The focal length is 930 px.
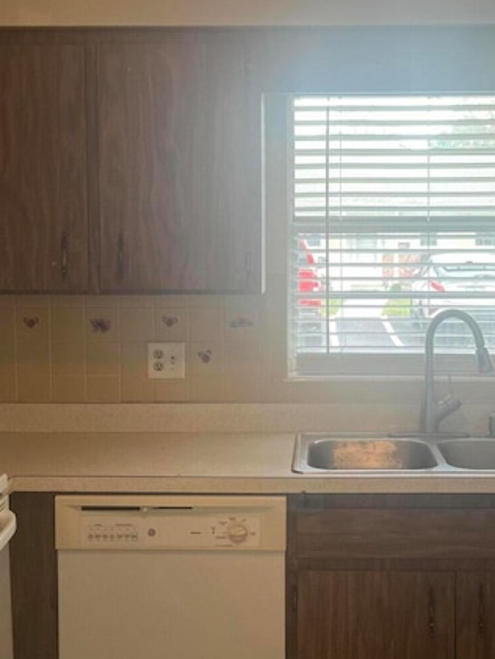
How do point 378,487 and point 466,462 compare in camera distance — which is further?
point 466,462

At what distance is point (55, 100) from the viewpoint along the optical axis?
2806 mm

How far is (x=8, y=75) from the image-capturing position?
281 centimetres

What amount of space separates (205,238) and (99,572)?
1007 millimetres

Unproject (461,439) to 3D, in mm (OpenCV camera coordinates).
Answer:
(687, 351, 2945)

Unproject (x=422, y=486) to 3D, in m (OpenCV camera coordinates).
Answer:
(0.47, 0.42, 2.49)

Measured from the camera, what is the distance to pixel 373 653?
255cm

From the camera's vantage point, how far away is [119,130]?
9.20 ft

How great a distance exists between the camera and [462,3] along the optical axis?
2.72 meters

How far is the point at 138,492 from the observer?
2.56m

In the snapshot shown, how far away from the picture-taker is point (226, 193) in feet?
9.23

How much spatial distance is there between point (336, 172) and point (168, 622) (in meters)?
1.50

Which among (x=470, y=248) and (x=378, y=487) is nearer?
(x=378, y=487)

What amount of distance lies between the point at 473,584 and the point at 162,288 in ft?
4.08

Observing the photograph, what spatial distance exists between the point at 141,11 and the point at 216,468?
1.38 metres

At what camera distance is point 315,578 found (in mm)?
2546

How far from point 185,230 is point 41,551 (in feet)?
3.30

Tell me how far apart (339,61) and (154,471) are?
1.35m

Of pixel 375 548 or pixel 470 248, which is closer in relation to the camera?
pixel 375 548

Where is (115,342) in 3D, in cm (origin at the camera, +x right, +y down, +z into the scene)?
(-44, 4, 313)

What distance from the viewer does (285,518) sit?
2532 millimetres
